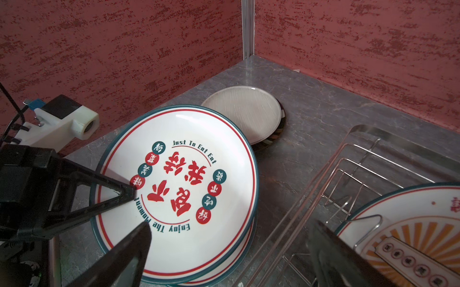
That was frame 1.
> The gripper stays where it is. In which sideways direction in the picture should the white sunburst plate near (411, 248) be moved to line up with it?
left
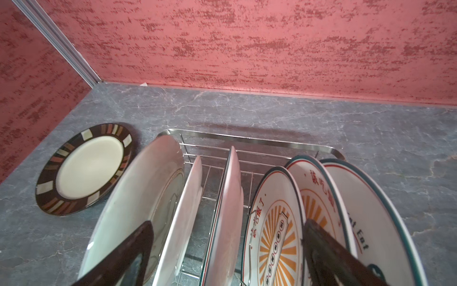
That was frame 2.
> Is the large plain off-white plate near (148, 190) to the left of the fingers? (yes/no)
yes
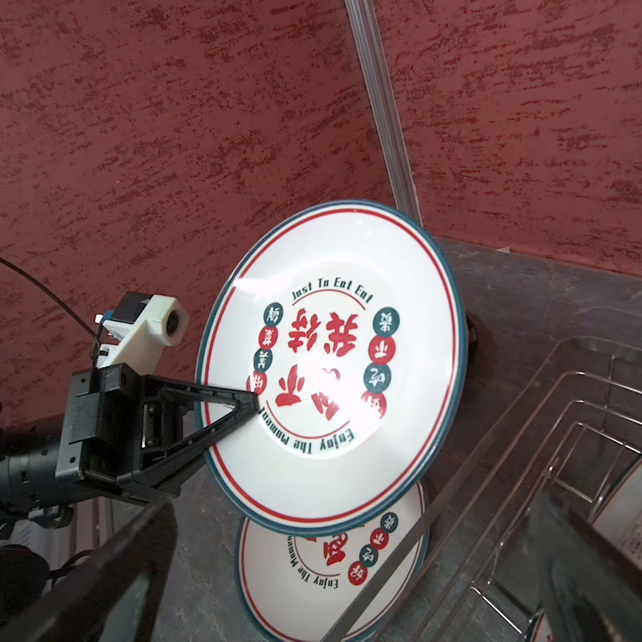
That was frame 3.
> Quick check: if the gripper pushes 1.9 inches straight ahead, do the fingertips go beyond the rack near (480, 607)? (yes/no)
no
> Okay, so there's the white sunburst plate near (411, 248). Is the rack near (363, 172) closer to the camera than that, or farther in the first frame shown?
farther
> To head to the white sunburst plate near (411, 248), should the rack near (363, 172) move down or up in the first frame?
down
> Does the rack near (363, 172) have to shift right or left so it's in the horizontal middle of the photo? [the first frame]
left
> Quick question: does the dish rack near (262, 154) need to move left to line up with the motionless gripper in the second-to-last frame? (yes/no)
yes
